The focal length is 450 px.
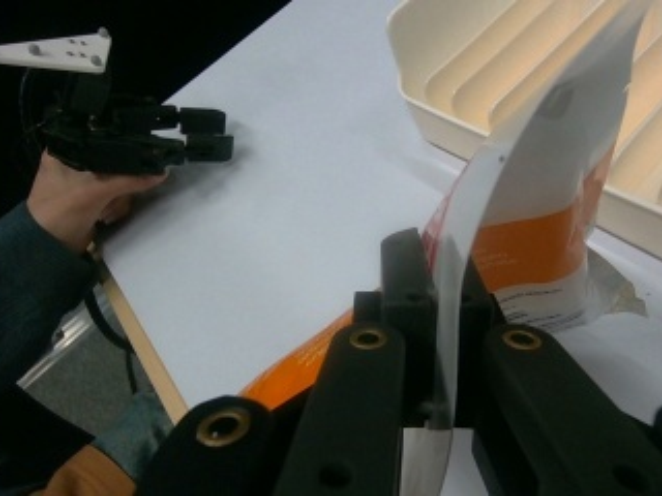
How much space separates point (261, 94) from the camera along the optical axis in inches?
18.55

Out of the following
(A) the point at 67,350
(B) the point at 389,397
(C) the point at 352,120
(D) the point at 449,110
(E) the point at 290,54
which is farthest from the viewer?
(A) the point at 67,350

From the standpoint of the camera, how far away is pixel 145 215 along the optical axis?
43.1 cm

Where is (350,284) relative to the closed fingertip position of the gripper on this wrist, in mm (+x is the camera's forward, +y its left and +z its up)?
(186, 6, -15)

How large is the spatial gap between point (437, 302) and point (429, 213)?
0.746 ft

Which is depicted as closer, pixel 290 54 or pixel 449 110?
pixel 449 110

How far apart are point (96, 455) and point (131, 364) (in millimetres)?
866

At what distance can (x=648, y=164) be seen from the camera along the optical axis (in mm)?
246

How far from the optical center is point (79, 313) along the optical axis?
1.39 metres

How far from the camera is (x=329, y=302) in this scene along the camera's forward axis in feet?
0.97

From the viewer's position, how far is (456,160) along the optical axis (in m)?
0.32

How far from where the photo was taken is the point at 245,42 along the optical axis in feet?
1.81

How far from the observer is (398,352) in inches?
2.79

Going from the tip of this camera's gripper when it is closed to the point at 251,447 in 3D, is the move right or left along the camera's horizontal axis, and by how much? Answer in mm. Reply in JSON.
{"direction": "left", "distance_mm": 29}

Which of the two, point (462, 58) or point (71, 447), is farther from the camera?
point (71, 447)

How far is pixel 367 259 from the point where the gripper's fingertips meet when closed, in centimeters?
19.3

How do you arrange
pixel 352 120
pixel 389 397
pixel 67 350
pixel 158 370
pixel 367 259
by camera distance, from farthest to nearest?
1. pixel 67 350
2. pixel 352 120
3. pixel 158 370
4. pixel 367 259
5. pixel 389 397

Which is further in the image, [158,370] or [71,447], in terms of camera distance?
[71,447]

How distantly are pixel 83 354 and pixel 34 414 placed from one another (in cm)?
90.2

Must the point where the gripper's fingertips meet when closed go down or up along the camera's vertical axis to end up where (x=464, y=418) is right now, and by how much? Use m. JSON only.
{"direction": "down", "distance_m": 0.023}

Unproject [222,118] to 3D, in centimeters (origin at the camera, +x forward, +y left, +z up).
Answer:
(42.1, 9.8, 11.8)

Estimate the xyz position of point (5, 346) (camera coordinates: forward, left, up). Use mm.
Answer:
(384, 260, -79)

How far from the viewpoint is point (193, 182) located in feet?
1.41

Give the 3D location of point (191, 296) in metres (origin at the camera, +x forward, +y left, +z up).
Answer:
(0.350, 0.104, -0.037)

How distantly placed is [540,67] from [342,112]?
0.606 feet

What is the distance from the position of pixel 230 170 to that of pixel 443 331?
36.4cm

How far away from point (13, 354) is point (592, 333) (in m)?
0.43
